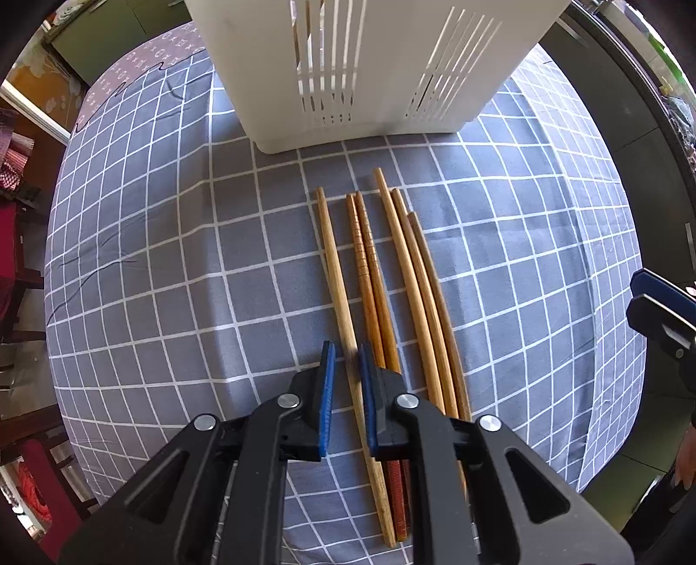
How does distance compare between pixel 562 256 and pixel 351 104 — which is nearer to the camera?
pixel 351 104

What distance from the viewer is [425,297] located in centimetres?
13.2

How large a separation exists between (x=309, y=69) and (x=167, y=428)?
0.20m

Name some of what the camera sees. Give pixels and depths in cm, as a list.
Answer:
- white slotted utensil holder (370, 65): 7.9 cm

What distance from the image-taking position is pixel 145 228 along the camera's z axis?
129 mm

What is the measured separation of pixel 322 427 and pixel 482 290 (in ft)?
0.37

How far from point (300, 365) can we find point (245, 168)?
0.367 feet

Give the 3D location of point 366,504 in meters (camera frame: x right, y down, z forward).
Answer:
(0.013, 0.136, 0.123)

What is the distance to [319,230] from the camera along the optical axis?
13.4 cm

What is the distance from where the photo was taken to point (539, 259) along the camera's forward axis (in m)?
0.14

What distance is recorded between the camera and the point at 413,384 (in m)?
0.13

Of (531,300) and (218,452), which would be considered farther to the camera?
(531,300)

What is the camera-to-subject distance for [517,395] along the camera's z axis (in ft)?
0.44

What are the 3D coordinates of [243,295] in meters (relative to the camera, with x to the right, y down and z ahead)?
(-0.052, 0.005, 0.130)

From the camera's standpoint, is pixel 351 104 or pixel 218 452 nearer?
pixel 218 452

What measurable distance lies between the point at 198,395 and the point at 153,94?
0.24 m

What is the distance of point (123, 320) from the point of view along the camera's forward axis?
12.3 centimetres

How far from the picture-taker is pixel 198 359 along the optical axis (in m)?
0.12
